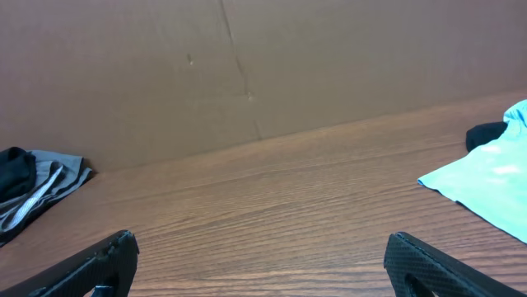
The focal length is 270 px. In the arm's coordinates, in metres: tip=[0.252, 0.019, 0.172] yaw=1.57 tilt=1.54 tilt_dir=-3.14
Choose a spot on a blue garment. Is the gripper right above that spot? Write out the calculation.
Blue garment: at (482, 181)
Where the gripper would land: below the image
Error right in the image: about 0.241 m
Error up in the image: about 0.212 m
Image right, in the arm's axes = (cos(yaw), sin(yaw)) = (cos(1.57), sin(1.57)) = (0.001, 1.000)
Image up, in the arm's axes = (-sin(yaw), cos(yaw)) = (-1.000, 0.001)
Move = error right * image right + error up * image up = 0.241 * (0.001, 1.000) + 0.212 * (-1.000, 0.001) = (-0.212, 0.241) m
Goal = tip + move = (0.252, 0.019) + (-0.212, 0.241) = (0.040, 0.260) m
Length of the move = sqrt((-0.212)^2 + 0.241^2) = 0.321 m
Lined up (within 0.02 m)? 0.321 >= 0.02, so no
